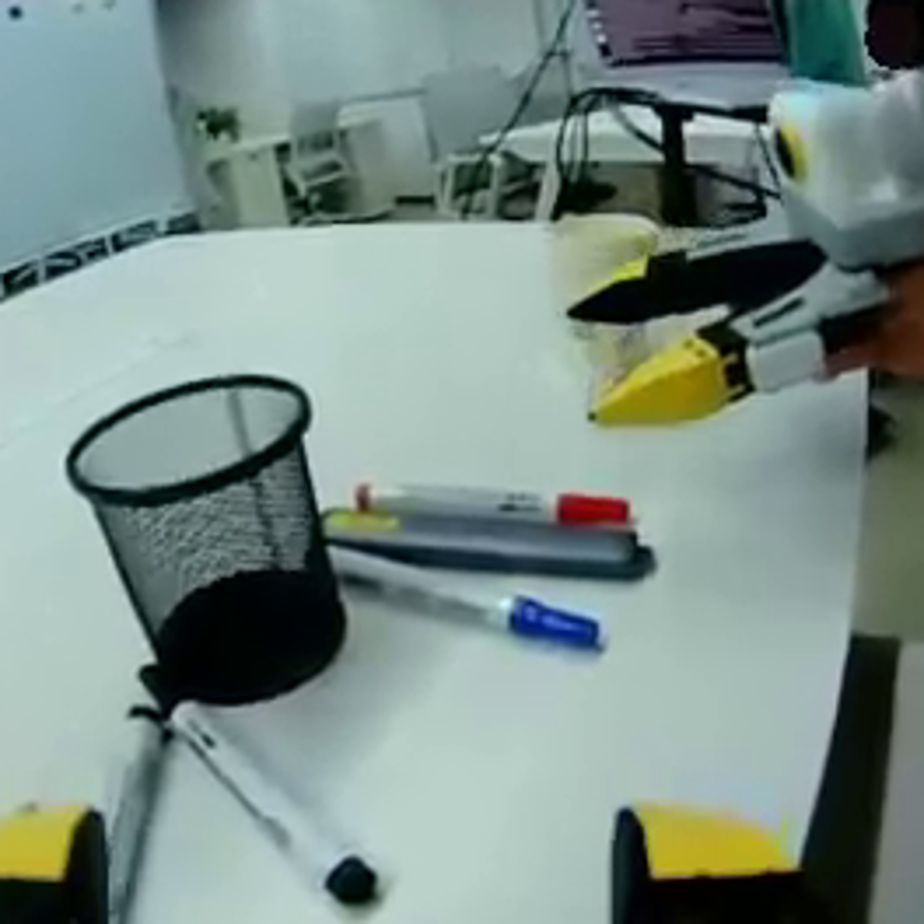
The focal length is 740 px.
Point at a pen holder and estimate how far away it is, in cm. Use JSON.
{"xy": [218, 586], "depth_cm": 23.8}
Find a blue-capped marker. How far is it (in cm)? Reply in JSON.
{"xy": [390, 579], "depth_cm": 30.2}
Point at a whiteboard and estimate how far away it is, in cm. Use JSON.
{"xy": [26, 134], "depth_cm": 125.6}
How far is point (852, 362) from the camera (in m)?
0.298
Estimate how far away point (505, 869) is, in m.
0.186
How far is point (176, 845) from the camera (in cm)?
21.0
